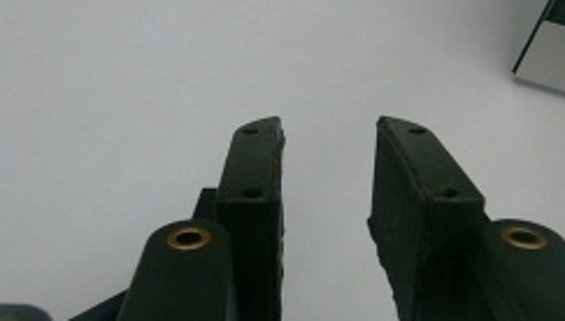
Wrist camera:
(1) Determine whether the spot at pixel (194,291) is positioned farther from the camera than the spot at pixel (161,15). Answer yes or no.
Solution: No
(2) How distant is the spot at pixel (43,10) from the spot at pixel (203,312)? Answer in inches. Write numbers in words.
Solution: Ten inches
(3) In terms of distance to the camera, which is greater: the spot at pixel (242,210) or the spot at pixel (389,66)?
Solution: The spot at pixel (389,66)
